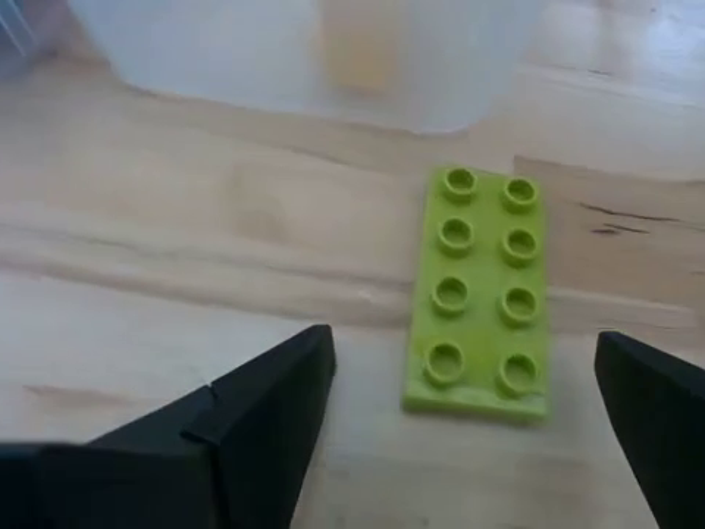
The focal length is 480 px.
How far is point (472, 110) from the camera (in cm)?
14.6
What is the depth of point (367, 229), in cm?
12.5
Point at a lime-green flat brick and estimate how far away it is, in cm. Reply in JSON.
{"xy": [482, 294], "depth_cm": 11.6}
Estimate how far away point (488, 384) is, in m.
0.106
